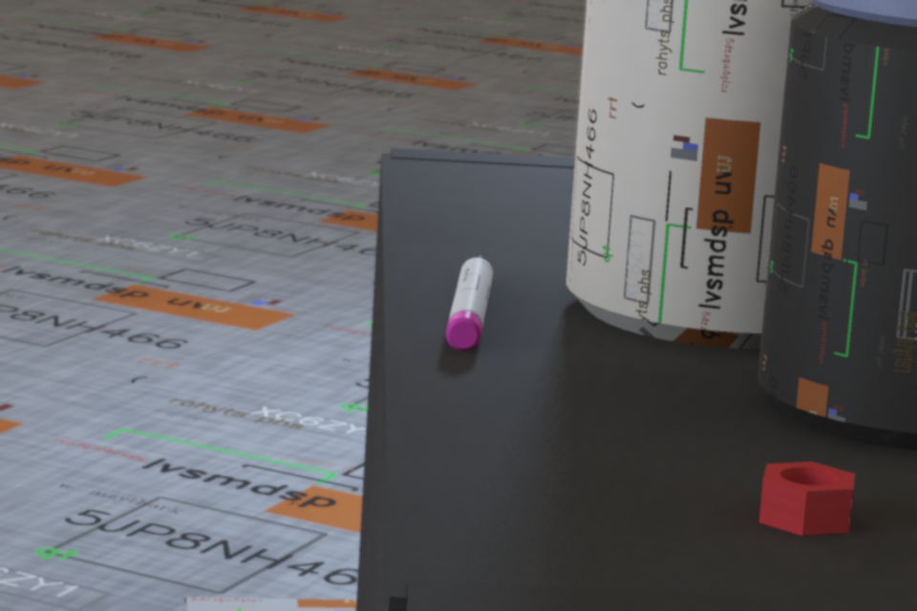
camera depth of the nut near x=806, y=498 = 57.4 centimeters
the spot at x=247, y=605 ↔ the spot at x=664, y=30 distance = 49.1 centimeters
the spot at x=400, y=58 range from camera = 273.3 centimeters
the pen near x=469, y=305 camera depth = 71.8 centimeters
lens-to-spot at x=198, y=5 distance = 301.5 centimeters
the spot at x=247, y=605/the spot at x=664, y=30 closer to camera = The spot at x=664, y=30
